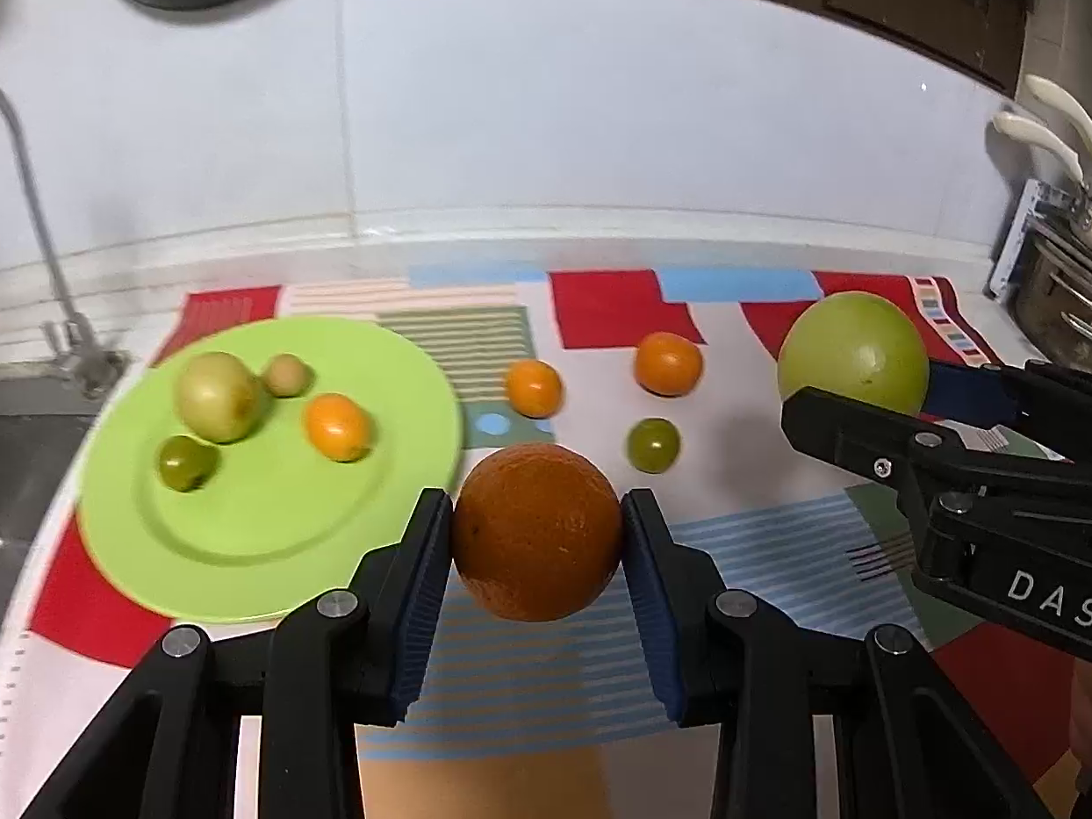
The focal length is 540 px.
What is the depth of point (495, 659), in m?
0.190
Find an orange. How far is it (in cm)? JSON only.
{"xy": [665, 361], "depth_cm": 30.9}
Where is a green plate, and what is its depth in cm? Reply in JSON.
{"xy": [280, 528], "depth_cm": 22.8}
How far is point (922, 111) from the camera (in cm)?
37.7
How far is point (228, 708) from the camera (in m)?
0.062
